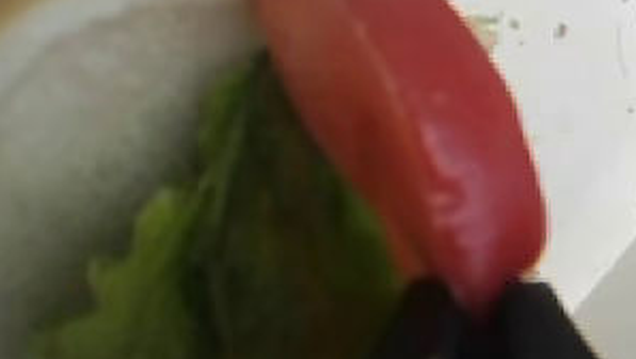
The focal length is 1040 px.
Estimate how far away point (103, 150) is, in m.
0.136
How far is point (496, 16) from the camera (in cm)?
20.4
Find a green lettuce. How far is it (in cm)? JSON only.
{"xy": [216, 291], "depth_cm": 13.3}
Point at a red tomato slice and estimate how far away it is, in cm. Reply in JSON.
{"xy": [398, 112], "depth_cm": 11.2}
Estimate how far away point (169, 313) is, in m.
0.131
